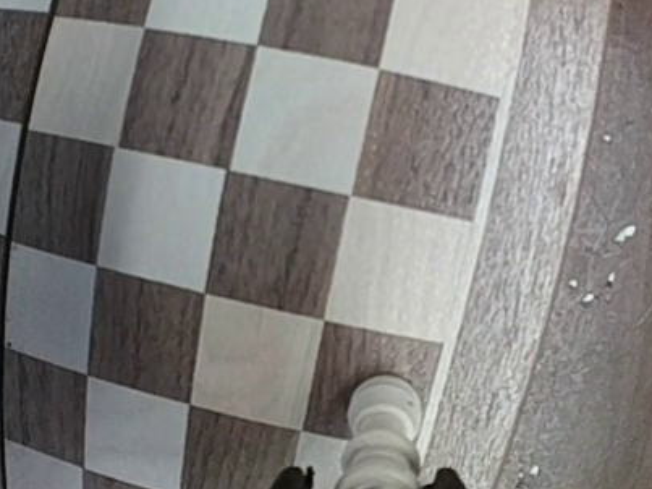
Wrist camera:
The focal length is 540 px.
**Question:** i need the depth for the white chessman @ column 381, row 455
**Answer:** Approximately 3.8 inches.

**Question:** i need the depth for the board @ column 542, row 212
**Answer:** Approximately 4.9 inches.

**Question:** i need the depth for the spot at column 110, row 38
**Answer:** Approximately 4.9 inches.

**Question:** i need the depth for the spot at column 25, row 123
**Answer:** Approximately 5.1 inches.

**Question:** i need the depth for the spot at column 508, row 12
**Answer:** Approximately 4.7 inches.

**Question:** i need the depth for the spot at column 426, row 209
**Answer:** Approximately 5.0 inches.

